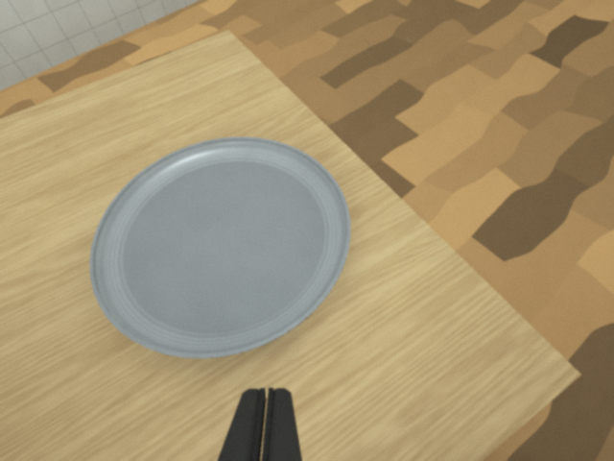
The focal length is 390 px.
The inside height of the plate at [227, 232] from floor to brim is 0.008 meters.
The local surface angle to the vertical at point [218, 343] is 71°.
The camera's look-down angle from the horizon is 56°.
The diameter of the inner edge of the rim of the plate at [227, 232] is 0.140 meters.
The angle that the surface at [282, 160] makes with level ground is 19°.
